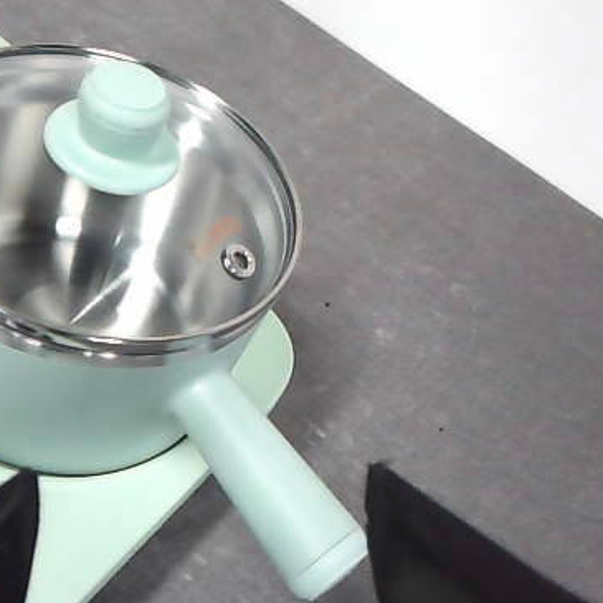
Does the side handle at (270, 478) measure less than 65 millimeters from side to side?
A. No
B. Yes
B

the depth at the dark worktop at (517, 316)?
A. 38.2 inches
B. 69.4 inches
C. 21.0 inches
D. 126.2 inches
C

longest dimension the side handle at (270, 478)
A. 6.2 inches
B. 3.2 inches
B

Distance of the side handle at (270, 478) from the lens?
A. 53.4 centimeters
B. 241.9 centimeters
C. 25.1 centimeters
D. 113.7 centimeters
C

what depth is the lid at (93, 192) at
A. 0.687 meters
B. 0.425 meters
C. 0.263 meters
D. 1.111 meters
C

